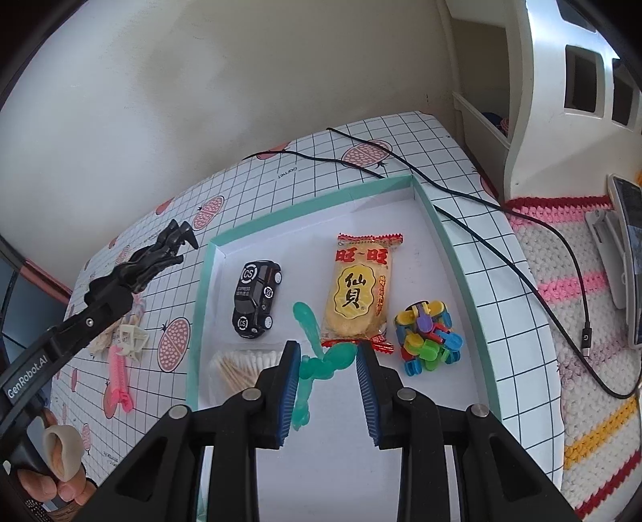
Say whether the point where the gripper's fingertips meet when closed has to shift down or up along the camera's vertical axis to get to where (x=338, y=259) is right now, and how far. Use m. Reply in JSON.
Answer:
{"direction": "up", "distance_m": 0.055}

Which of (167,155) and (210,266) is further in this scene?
(167,155)

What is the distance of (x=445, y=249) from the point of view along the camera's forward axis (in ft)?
0.56

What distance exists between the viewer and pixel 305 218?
0.25m

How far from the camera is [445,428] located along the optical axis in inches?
2.39

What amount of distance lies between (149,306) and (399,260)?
0.35 metres

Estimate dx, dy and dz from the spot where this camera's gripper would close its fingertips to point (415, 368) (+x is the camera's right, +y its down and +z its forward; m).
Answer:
(0.057, 0.019, 0.017)

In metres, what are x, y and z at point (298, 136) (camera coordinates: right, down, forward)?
(-0.055, -0.299, 0.438)

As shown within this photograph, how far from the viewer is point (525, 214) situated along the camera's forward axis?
17.2cm

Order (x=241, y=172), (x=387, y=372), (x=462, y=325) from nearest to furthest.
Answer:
(x=387, y=372), (x=462, y=325), (x=241, y=172)

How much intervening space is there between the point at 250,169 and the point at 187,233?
0.851 ft

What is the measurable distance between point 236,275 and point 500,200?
0.952ft

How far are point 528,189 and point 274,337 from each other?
0.932 feet

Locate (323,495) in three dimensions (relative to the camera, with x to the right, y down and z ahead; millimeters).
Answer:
(-2, 155, 131)

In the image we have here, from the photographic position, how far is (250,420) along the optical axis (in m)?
0.07

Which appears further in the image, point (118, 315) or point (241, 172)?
point (241, 172)

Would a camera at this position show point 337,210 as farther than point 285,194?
No

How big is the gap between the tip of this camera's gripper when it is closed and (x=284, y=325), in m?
0.09

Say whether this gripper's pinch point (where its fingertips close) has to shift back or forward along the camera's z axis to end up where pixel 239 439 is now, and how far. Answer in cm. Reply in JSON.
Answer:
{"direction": "back", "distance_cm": 7.5}

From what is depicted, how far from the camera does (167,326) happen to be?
10.55 inches

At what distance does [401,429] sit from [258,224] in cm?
23.5

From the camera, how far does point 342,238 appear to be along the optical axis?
21.3cm

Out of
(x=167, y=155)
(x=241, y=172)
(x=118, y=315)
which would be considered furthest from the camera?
(x=167, y=155)

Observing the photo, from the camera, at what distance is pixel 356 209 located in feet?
0.78

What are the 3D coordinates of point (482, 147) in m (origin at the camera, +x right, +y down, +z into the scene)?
(0.258, -0.224, 0.299)

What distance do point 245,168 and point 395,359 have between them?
1.254ft

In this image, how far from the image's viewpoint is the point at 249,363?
0.564ft
